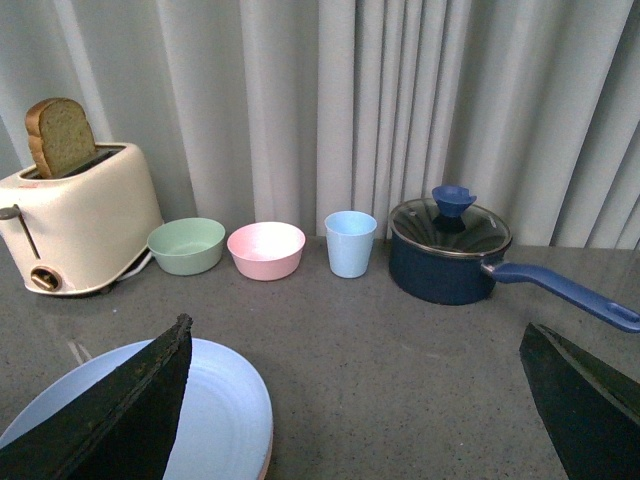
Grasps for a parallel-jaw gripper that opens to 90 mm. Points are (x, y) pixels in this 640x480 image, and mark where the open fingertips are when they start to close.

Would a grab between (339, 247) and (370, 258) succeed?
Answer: No

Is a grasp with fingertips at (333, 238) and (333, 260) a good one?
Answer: Yes

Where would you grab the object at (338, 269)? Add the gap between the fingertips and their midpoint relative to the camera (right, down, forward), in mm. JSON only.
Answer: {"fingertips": [[318, 246], [381, 248]], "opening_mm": 90, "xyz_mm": [43, 4, 570]}

